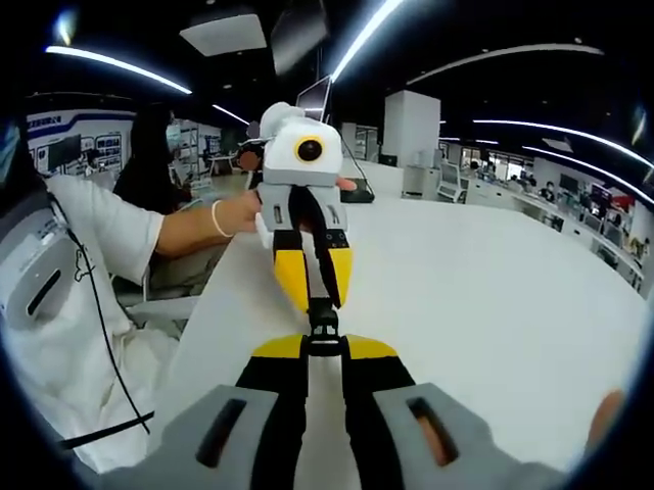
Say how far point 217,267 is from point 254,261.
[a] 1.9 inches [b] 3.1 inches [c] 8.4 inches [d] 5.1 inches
[a] 1.9 inches
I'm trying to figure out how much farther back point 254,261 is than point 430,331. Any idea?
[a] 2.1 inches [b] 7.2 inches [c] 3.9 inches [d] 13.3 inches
[c] 3.9 inches
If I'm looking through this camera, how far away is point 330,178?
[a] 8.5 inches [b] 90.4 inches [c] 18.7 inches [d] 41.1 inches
[a] 8.5 inches
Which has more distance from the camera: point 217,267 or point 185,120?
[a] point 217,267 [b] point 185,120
[b] point 185,120
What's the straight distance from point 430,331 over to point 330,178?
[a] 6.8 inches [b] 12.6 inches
[a] 6.8 inches
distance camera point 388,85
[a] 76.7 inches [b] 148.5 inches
[b] 148.5 inches
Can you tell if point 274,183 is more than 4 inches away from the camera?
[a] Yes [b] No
[a] Yes
